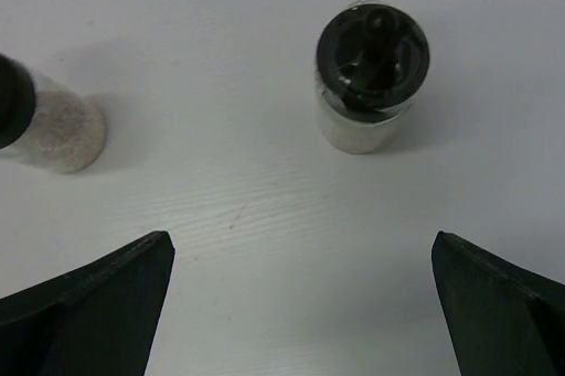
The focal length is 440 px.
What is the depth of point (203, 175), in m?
0.339
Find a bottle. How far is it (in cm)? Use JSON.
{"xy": [10, 113], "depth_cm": 24.9}
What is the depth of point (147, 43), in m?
0.358
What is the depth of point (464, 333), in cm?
11.8
